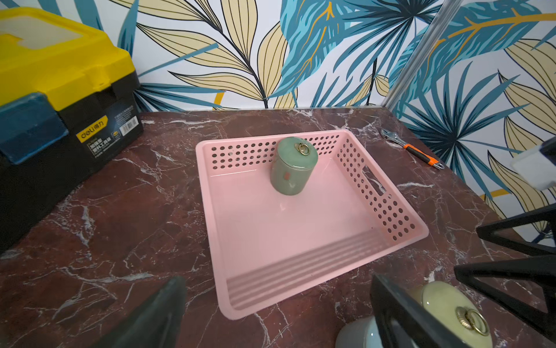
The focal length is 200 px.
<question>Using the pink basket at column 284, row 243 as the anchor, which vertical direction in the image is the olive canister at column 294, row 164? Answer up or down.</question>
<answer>Up.</answer>
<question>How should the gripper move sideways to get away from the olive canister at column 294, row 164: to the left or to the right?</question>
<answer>Left.</answer>
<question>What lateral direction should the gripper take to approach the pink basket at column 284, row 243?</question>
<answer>Right.</answer>
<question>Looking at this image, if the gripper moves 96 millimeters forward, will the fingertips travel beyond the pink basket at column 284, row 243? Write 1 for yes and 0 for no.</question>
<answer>0</answer>
